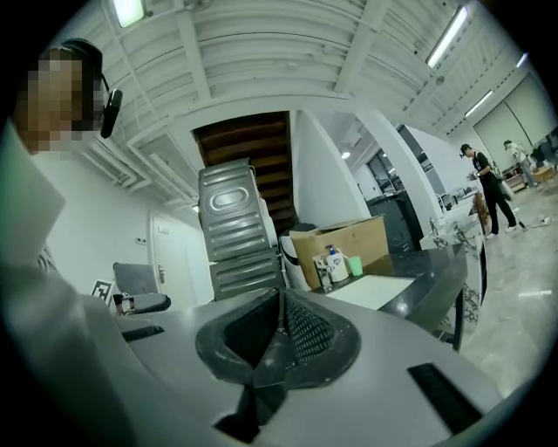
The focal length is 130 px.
Which object has the greater depth, the spot at 355,211 or the spot at 264,281?
=> The spot at 355,211.
what's the real distance the spot at 184,287 to the spot at 303,138
(in cm)
=> 338.5 cm.
What depth would a depth sensor at the camera report for the spot at 181,135? (in cm)
=> 115.8 cm.
How much depth separates the spot at 317,123 from the spot at 184,287? (in cm)
=> 85.4 cm.
So how far away from us is the spot at 303,138 in this picture? (in cm)
=> 160.9 cm.
So how far away from us is the spot at 241,198 in this picture? (in cm)
=> 101.3 cm.
Kindly provide the distance between the spot at 355,211 and the spot at 264,281. (in cm)
=> 98.0 cm.
